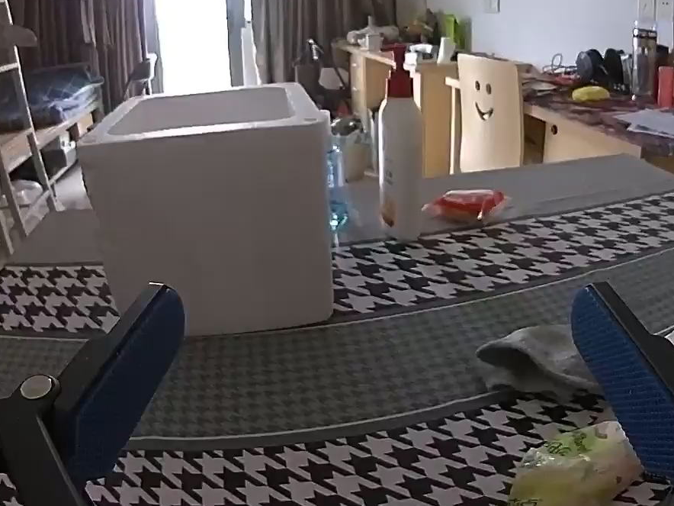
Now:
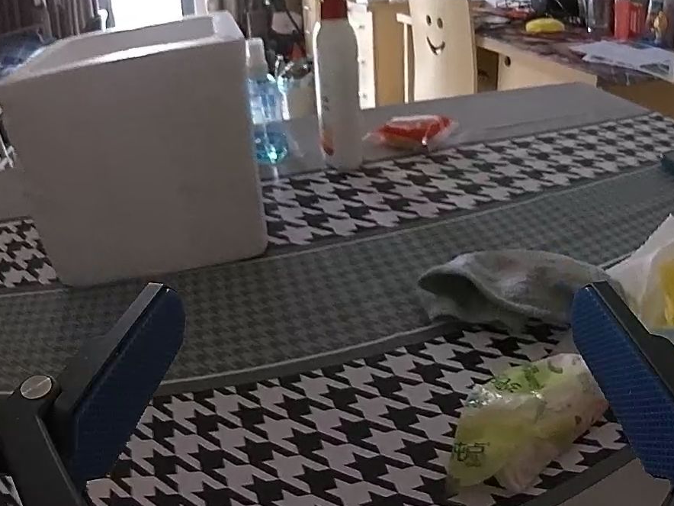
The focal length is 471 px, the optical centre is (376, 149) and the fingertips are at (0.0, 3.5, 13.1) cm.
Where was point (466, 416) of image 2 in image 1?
[521, 476]
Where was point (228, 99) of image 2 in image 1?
[305, 178]
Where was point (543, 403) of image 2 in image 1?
[590, 466]
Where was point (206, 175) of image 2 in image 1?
[281, 247]
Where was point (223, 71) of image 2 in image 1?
[302, 151]
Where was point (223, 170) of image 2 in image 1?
[297, 244]
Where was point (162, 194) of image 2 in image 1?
[237, 261]
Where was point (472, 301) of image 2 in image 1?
[527, 372]
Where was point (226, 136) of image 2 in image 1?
[301, 213]
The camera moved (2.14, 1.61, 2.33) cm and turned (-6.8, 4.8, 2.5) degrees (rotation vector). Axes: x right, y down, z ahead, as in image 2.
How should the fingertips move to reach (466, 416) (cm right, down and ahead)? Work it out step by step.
Same point in image 1: (521, 476)
Lens distortion: too large to triangulate
Depth ≈ 18.1 cm
Right of the camera ≈ 3.9 cm
Down from the camera ≈ 11.7 cm
Offset = (right, down, depth) - fingertips = (3.9, 11.7, 18.1) - (0.0, 3.5, 13.1) = (3.9, 8.2, 5.0) cm
Would closing now pinch that exact spot? no
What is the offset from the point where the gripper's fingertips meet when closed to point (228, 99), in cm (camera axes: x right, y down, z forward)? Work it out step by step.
Same point in image 1: (305, 178)
Lens distortion: too large to triangulate
Depth ≈ 28.3 cm
Right of the camera ≈ -9.3 cm
Down from the camera ≈ -3.1 cm
Offset = (right, down, depth) - fingertips = (-9.3, -3.1, 28.3) - (0.0, 3.5, 13.1) = (-9.3, -6.6, 15.2) cm
Would closing now pinch that exact spot? no
